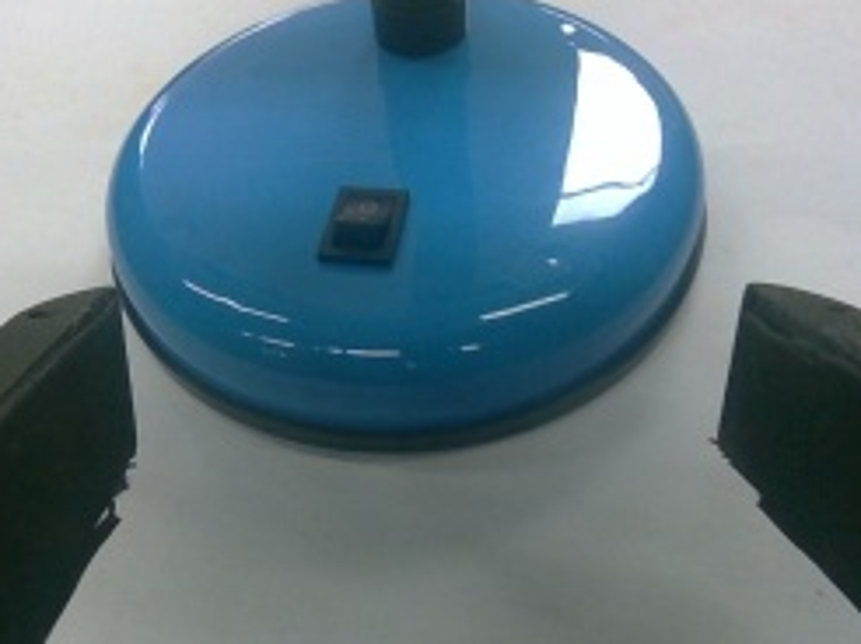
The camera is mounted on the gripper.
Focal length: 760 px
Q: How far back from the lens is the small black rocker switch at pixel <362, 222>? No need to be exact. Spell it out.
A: One hundred fifty-two millimetres
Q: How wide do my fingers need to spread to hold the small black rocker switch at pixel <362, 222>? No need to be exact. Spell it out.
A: Fifteen millimetres
